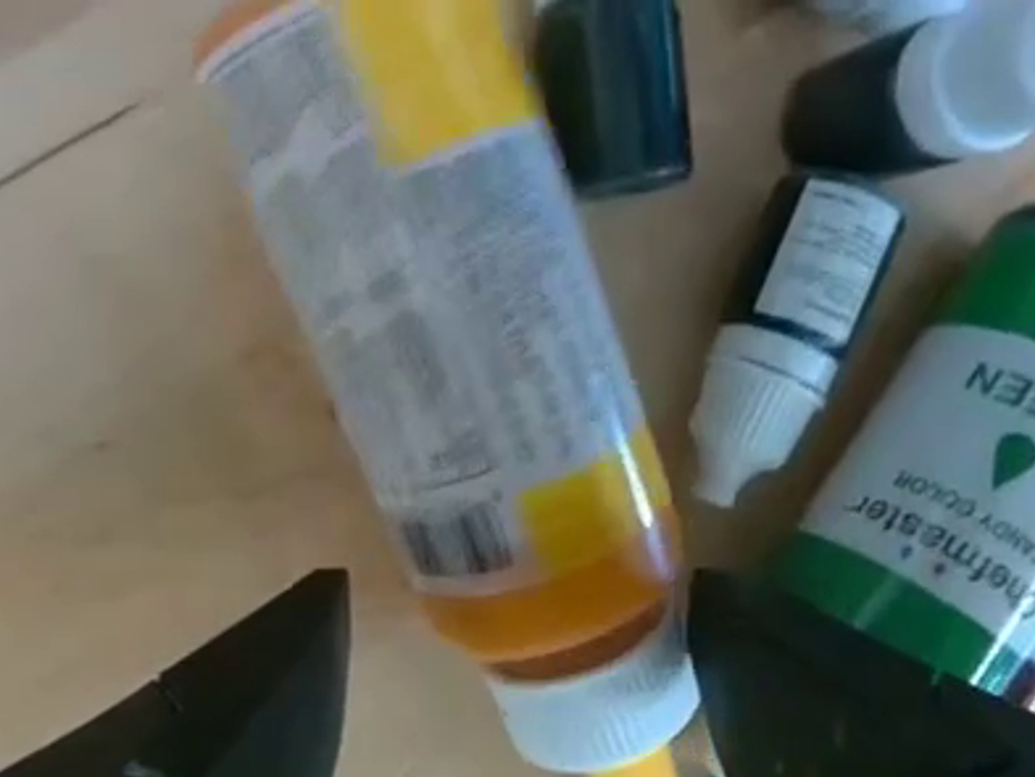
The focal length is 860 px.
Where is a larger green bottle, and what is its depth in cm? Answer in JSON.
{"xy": [1002, 501], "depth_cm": 11.0}
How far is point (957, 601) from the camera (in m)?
0.110
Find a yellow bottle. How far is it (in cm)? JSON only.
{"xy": [449, 396], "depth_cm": 9.2}
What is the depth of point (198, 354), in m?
0.115
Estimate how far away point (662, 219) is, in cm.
12.7
